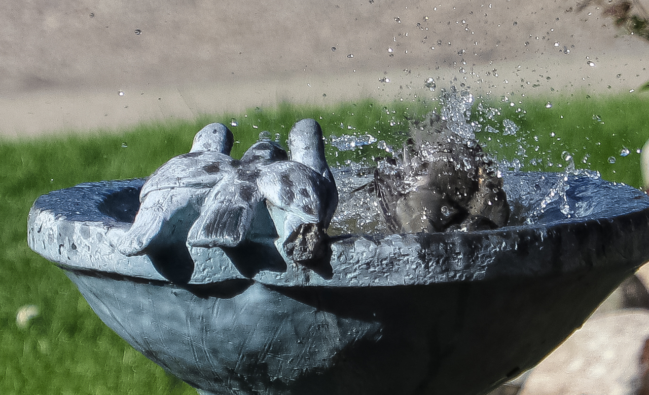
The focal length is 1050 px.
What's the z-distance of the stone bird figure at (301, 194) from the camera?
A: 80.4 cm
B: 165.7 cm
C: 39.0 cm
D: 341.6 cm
A
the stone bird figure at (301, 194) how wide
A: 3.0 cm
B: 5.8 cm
B
